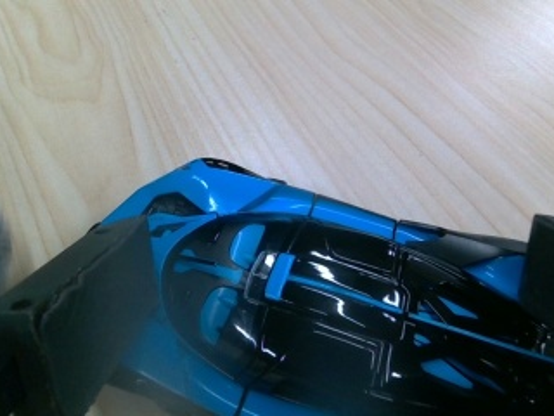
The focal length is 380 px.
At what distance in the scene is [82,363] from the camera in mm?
62

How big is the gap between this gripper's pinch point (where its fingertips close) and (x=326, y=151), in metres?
0.047

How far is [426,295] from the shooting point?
7.6 cm

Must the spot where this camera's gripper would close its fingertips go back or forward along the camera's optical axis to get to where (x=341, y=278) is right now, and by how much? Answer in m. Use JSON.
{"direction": "back", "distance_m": 0.032}

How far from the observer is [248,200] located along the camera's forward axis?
0.091 m

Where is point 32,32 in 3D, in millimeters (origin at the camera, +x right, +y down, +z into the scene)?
(-122, -88, 196)

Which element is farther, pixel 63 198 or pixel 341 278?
pixel 63 198

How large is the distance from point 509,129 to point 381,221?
0.331 ft

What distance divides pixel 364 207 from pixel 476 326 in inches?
2.60

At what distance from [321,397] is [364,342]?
14 mm

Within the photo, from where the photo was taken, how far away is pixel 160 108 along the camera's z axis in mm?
165

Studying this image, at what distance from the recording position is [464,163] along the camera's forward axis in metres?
0.142

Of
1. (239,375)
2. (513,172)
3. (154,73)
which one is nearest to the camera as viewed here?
(239,375)

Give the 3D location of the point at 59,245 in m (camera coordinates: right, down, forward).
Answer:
(-0.074, 0.013, 0.133)

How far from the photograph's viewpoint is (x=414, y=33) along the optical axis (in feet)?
0.600

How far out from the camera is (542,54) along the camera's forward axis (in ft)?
0.562

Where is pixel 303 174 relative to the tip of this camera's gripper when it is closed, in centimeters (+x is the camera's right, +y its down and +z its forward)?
(-0.6, -1.9, 3.2)

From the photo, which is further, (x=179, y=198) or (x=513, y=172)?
(x=513, y=172)

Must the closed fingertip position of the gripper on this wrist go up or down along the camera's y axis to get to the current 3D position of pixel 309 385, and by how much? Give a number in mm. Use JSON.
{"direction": "down", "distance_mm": 28}

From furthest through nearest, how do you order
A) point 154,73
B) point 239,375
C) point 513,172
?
point 154,73 → point 513,172 → point 239,375

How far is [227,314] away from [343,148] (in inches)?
3.55

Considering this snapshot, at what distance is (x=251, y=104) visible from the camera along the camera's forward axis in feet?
0.535

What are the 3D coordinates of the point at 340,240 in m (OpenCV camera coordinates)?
(0.014, 0.007, 0.085)

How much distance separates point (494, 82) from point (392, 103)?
0.050 metres

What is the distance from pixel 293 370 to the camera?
0.243 feet

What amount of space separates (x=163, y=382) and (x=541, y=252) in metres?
0.084

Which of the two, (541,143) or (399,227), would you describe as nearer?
(399,227)
